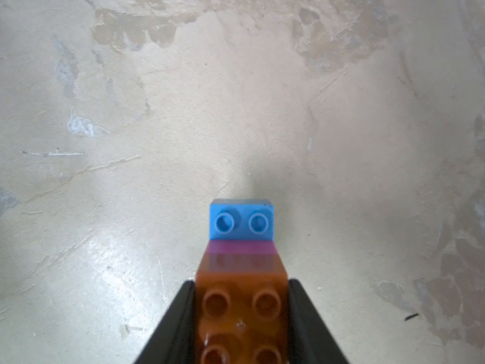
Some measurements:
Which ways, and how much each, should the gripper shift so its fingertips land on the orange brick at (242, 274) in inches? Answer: 0.0 in left; 0.6 in up; 0.1 in back
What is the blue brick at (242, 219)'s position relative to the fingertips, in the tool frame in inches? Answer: 0.0 in left; 0.2 in up; 1.4 in forward
